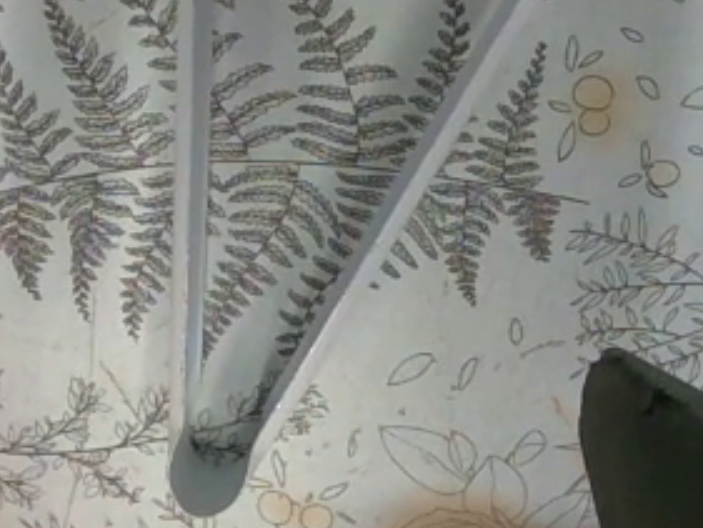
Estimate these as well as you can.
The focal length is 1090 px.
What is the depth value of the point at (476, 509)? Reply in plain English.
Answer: From where the picture was taken, the point at (476, 509) is about 27.1 cm away.
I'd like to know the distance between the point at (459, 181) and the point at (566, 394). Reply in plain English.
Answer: In the real scene, the point at (459, 181) and the point at (566, 394) are separated by 5.8 cm, point to point.
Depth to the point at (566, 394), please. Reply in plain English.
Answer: From where the picture was taken, the point at (566, 394) is about 26.2 cm away.
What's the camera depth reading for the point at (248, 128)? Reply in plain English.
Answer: The point at (248, 128) appears at a camera distance of 24.6 cm.
